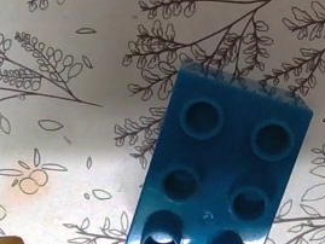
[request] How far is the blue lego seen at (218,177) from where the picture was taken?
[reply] Roughly 11.3 cm from the viewpoint.
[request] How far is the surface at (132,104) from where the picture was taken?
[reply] Roughly 12.6 cm from the viewpoint.
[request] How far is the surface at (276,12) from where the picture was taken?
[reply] Roughly 11.6 cm from the viewpoint.
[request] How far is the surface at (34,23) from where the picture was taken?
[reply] Roughly 12.3 cm from the viewpoint.
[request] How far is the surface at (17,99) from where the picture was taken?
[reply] Roughly 12.9 cm from the viewpoint.
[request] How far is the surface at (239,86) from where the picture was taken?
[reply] Roughly 11.0 cm from the viewpoint.
